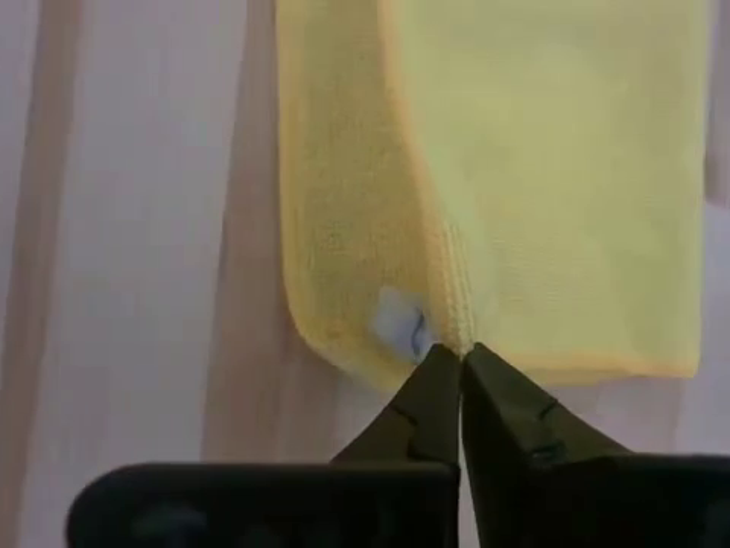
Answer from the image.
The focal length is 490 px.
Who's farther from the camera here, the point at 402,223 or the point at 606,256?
point at 606,256
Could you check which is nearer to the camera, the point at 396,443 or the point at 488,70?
point at 396,443
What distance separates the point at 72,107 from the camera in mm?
119
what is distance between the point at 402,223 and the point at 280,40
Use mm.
58
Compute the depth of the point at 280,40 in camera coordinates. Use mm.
133
